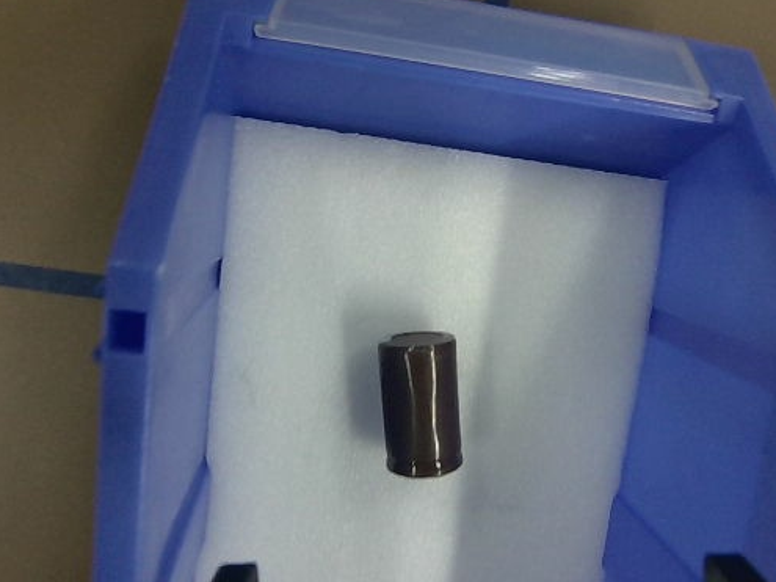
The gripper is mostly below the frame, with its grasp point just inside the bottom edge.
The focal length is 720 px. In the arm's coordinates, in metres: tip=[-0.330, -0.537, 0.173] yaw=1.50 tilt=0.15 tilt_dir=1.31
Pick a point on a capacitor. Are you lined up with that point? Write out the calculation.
Capacitor: pixel (419, 402)
Spot straight below the gripper: (410, 424)
Offset right in the image ≈ 0.003 m
Offset up in the image ≈ 0.008 m
Image right, in the arm's axes = (cos(yaw), sin(yaw)) = (cos(1.50), sin(1.50)) = (0.071, 0.997)
Image up, in the arm's axes = (-sin(yaw), cos(yaw)) = (-0.997, 0.071)
Move = offset right × image right + offset up × image up = 0.003 × (0.071, 0.997) + 0.008 × (-0.997, 0.071) = (-0.008, 0.004) m
Goal = tip + move = (-0.330, -0.537) + (-0.008, 0.004) = (-0.338, -0.533) m
Distance to move = √((-0.008)² + 0.004²) = 0.009 m
Lined up (within 0.02 m)? 0.009 < 0.02, so yes
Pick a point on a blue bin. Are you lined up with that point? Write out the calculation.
Blue bin: pixel (731, 322)
Spot straight below the gripper: (410, 424)
Offset right in the image ≈ 0.113 m
Offset up in the image ≈ 0.039 m
Image right, in the arm's axes = (cos(yaw), sin(yaw)) = (cos(1.50), sin(1.50)) = (0.071, 0.997)
Image up, in the arm's axes = (-sin(yaw), cos(yaw)) = (-0.997, 0.071)
Move = offset right × image right + offset up × image up = 0.113 × (0.071, 0.997) + 0.039 × (-0.997, 0.071) = (-0.031, 0.115) m
Goal = tip + move = (-0.330, -0.537) + (-0.031, 0.115) = (-0.361, -0.422) m
Distance to move = √((-0.031)² + 0.115²) = 0.119 m
Lined up (within 0.02 m)? 0.119 ≥ 0.02, so no
